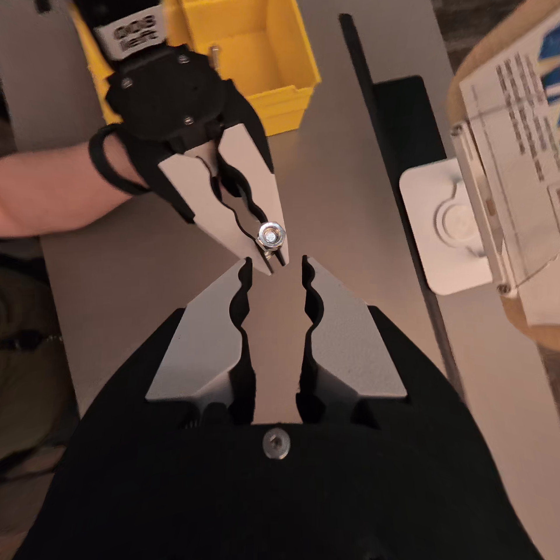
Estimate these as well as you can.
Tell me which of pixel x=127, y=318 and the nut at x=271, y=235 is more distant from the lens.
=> Probably pixel x=127, y=318.
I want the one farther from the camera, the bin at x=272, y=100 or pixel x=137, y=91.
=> It would be the bin at x=272, y=100.
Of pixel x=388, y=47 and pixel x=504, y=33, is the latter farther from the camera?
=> No.
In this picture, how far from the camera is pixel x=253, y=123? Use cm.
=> About 16.5 centimetres.
